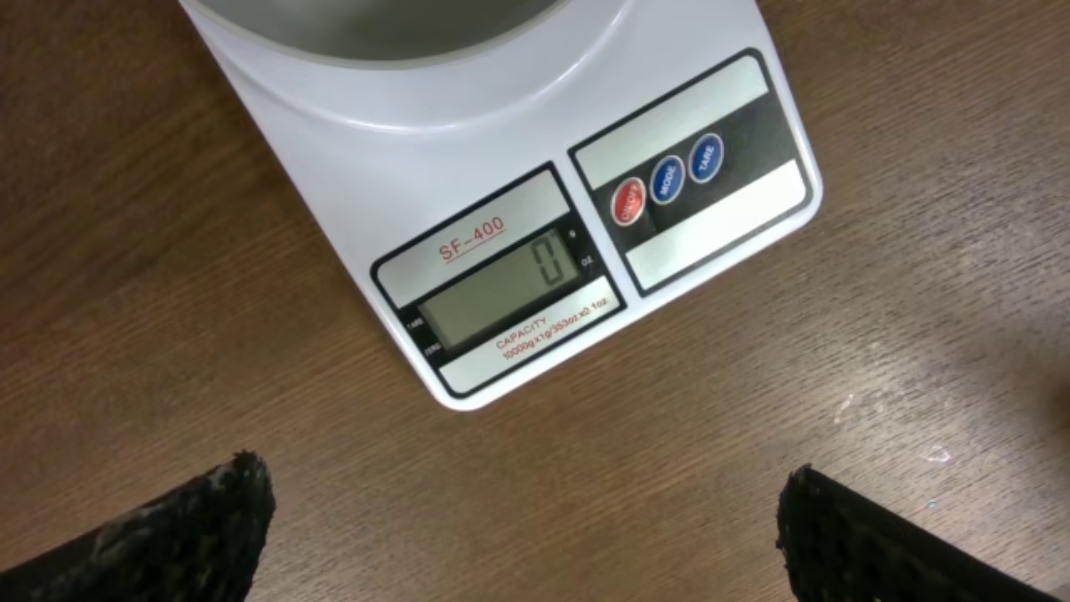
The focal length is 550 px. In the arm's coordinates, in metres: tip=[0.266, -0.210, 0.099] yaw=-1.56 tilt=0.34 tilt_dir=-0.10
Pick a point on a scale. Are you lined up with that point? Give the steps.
Scale: at (544, 151)
Where the gripper would land: (522, 368)
Error right in the picture ≈ 0.006 m
Error up in the picture ≈ 0.072 m
Picture right, in the arm's axes = (cos(yaw), sin(yaw)) = (cos(-1.56), sin(-1.56)) = (0.011, -1.000)
Picture up, in the arm's axes = (-sin(yaw), cos(yaw)) = (1.000, 0.011)
Move = error right * picture right + error up * picture up = 0.006 * (0.011, -1.000) + 0.072 * (1.000, 0.011) = (0.072, -0.005) m
Goal = tip + move = (0.266, -0.210) + (0.072, -0.005) = (0.338, -0.215) m
Distance to move = sqrt(0.072^2 + (-0.005)^2) = 0.072 m
Lined up (within 0.02 m)? 0.072 >= 0.02, so no
